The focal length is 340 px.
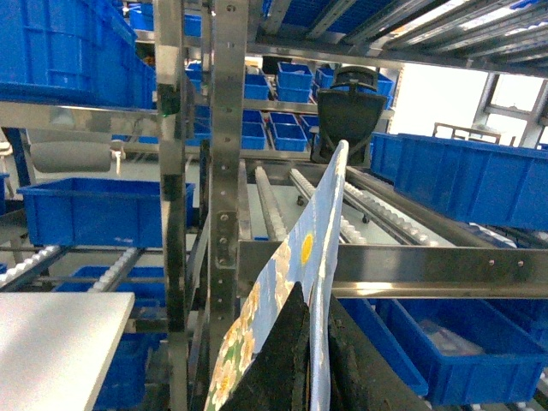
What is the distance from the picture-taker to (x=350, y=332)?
0.246 feet

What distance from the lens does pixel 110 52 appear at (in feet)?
2.031

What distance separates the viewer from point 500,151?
2.284 ft

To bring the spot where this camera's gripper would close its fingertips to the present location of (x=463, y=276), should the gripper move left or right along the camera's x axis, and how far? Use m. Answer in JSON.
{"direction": "right", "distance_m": 0.322}

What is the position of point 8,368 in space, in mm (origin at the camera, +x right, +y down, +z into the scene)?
(-395, 226, 496)

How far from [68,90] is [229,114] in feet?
0.792

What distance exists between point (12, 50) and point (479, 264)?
82.0cm

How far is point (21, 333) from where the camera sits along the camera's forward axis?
55.5cm

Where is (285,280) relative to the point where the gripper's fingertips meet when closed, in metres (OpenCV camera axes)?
(-0.007, 0.003, 0.030)

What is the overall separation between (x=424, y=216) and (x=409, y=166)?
17.3 centimetres

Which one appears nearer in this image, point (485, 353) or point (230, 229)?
point (230, 229)

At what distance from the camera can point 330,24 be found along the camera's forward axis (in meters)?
1.016

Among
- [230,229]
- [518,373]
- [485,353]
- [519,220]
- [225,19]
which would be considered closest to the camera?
[225,19]

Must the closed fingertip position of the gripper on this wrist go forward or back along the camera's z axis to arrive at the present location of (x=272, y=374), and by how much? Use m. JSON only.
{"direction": "back", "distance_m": 0.036}

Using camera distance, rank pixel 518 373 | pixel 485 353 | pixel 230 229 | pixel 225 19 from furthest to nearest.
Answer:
pixel 485 353, pixel 518 373, pixel 230 229, pixel 225 19

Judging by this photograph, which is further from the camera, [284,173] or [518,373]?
[284,173]

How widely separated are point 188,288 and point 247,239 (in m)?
0.260

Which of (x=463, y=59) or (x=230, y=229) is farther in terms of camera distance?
(x=463, y=59)

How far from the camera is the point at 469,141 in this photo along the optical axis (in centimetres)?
71.7

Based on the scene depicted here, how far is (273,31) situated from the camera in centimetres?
112.0

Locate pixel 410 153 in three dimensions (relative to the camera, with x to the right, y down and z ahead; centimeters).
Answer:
(35.5, -16.4, 94.1)

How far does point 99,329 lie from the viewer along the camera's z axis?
22.82 inches

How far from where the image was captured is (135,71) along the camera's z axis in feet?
2.619

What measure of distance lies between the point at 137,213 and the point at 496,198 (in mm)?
953

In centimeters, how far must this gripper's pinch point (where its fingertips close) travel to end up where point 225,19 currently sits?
53.1

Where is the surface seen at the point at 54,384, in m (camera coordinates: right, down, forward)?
(-0.320, 0.241, 0.480)

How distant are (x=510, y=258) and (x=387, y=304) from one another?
618 millimetres
